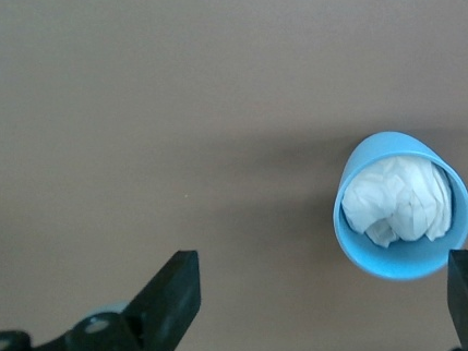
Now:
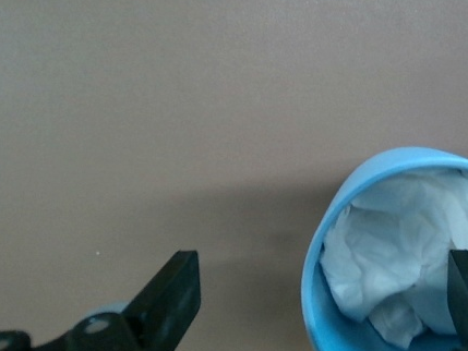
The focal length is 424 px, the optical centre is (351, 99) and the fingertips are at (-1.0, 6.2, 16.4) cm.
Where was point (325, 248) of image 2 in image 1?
[344, 196]
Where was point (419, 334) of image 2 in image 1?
[394, 240]
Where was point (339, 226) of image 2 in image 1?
[350, 181]
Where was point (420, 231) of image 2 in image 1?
[396, 185]
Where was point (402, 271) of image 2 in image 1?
[385, 207]
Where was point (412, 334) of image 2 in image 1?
[390, 240]
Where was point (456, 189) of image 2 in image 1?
[418, 162]
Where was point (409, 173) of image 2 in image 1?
[392, 155]
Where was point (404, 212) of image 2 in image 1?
[387, 174]
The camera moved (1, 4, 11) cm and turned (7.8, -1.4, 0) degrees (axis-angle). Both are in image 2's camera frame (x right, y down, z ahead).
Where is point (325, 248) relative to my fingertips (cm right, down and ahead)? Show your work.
In image 1: (344, 196)
Lens distortion: small
With the camera's turn undone = (344, 196) rotated by (-7.8, 1.4, 0) degrees = (354, 259)
Disparity in x = 354 − 325 = 29 px
Pixels from centre = 354 − 351 = 3 px
Depth = (focal length × move right − pixels from centre × move ahead) / disparity = (424 × 1 − 3 × 11) / 29 = (424 − 33) / 29 = 391 / 29 = 13.5 cm
Right of the camera = (x − centre x) × depth / focal length = (325 − 351) × 13.5 / 424 = -0.8 cm
Down from the camera = (y − centre y) × depth / focal length = (248 − 99) × 13.5 / 424 = 4.7 cm
From the fingertips = (right, down, depth) − fingertips = (-0.8, 4.7, 13.5) − (-1.0, 6.2, 16.4) = (0.2, -1.5, -2.9) cm
Between the fingers? maybe
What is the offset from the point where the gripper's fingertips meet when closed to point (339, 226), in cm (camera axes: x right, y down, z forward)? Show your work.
In image 1: (350, 181)
Lens distortion: small
With the camera's turn undone = (350, 181) rotated by (-7.8, 1.4, 0) degrees = (361, 243)
Disparity in x = 361 − 339 = 22 px
Pixels from centre = 361 − 351 = 10 px
Depth = (focal length × move right − pixels from centre × move ahead) / disparity = (424 × 1 − 10 × 11) / 22 = (424 − 110) / 22 = 314 / 22 = 14.3 cm
Right of the camera = (x − centre x) × depth / focal length = (339 − 351) × 14.3 / 424 = -0.4 cm
Down from the camera = (y − centre y) × depth / focal length = (226 − 99) × 14.3 / 424 = 4.3 cm
From the fingertips = (right, down, depth) − fingertips = (-0.4, 4.3, 14.3) − (-1.0, 6.2, 16.4) = (0.6, -1.9, -2.1) cm
Between the fingers? no
